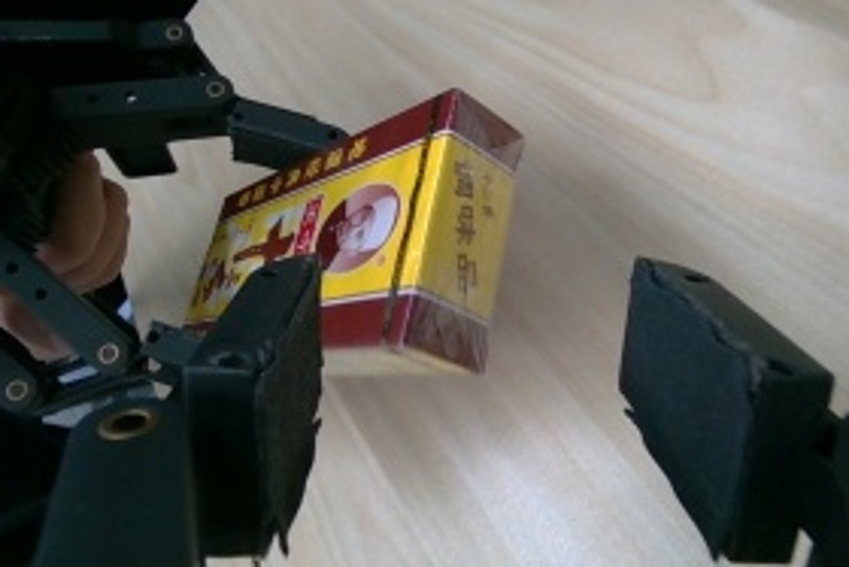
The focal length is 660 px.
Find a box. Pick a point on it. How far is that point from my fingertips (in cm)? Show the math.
Where the fingertips would meet: at (460, 305), depth ≈ 11.2 cm
Box: at (392, 201), depth ≈ 14.5 cm
Forward = object depth − fingertip depth = 14.5 − 11.2 = 3.3 cm
Right of the fingertips ≈ -1.2 cm
Down from the fingertips ≈ -2.0 cm
Straight-line distance = √(forward² + right² + down²) = √(3.3² + (-1.2)² + (-2.0)²) = 4.0 cm
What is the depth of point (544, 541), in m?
0.172
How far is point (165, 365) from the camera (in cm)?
16.3
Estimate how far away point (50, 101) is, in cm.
18.2
